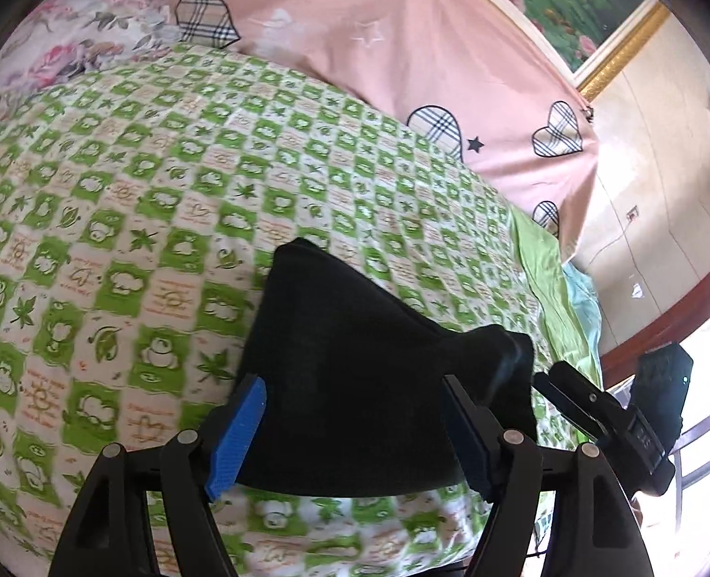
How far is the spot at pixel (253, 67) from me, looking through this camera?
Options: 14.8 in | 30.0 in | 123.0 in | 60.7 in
14.8 in

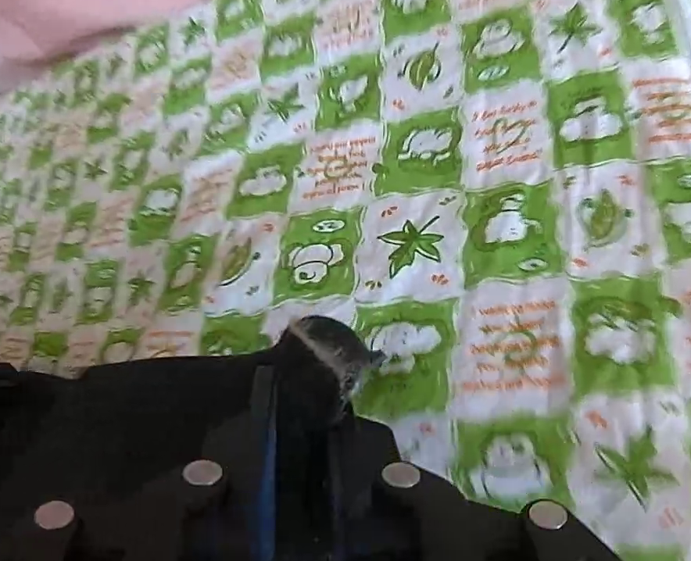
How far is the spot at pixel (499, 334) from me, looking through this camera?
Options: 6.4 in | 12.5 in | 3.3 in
6.4 in

